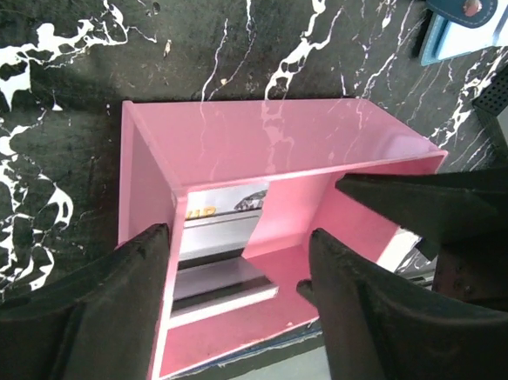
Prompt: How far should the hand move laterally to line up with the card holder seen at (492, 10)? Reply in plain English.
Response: The horizontal offset in the image from the tool tip to the card holder seen at (492, 10) is 13.2 centimetres right.

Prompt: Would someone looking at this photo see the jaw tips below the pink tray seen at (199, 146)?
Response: Yes.

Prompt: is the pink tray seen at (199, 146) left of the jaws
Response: Yes.

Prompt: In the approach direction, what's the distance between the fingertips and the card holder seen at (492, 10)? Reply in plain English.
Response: The forward distance from the fingertips along the gripper's axis to the card holder seen at (492, 10) is 11.2 centimetres.

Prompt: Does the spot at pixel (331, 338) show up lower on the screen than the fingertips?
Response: Yes.

